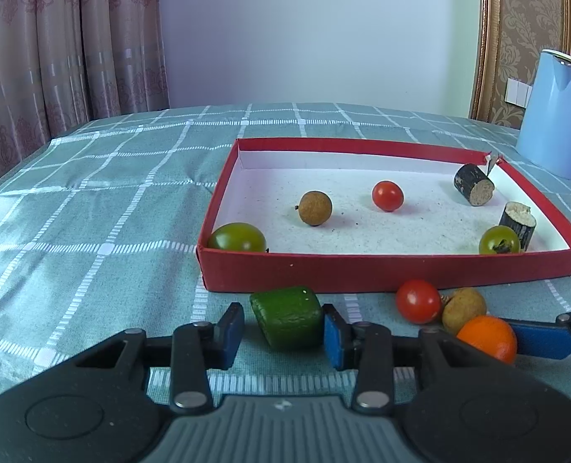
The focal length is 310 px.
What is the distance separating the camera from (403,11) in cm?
82.7

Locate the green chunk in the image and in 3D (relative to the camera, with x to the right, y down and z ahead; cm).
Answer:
(287, 322), at (0.1, 3.9, 13.1)

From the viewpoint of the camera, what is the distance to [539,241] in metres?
0.23

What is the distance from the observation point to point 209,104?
46.49 inches

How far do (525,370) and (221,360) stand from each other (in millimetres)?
170

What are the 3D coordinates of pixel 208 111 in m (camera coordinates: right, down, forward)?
(-0.150, -0.237, 0.566)

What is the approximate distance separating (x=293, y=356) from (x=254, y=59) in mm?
1154

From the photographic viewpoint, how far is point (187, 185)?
0.971ft

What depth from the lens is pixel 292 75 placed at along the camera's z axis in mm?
1059

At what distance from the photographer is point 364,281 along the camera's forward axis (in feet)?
0.57

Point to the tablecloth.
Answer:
(82,222)

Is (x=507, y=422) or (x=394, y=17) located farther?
(x=394, y=17)

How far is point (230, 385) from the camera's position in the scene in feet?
0.44

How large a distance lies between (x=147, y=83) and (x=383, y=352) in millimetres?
1354

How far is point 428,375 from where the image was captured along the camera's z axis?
6.8cm

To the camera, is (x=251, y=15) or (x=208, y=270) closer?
(x=208, y=270)

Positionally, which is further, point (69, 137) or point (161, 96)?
point (161, 96)

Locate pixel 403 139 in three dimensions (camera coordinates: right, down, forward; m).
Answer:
(0.180, -0.141, 0.438)

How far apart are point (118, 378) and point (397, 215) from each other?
244mm
